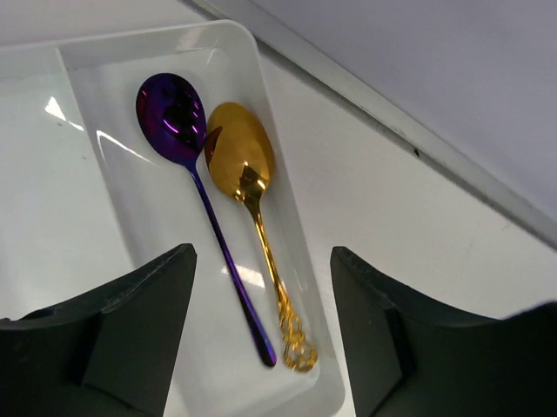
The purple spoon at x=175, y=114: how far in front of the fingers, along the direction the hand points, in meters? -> 0.088 m
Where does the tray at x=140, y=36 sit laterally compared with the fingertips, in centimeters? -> 7.3 cm left
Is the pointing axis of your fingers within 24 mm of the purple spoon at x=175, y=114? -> Nope
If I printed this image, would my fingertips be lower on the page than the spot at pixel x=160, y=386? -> Nope
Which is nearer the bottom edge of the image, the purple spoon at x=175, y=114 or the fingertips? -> The fingertips
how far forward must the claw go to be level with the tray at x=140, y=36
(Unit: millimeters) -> 120 mm
